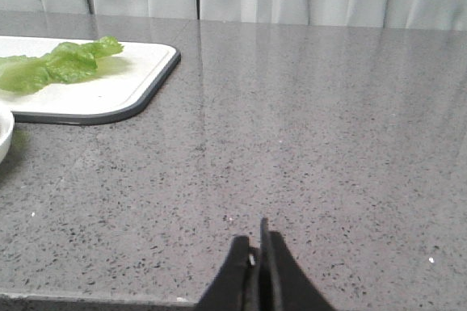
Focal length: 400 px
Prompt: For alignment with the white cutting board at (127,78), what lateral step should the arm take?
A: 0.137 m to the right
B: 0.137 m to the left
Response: B: 0.137 m to the left

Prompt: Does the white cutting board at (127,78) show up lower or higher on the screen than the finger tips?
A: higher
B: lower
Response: A: higher

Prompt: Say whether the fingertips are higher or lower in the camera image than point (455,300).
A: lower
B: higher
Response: B: higher

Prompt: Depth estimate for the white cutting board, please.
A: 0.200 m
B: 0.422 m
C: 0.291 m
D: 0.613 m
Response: B: 0.422 m

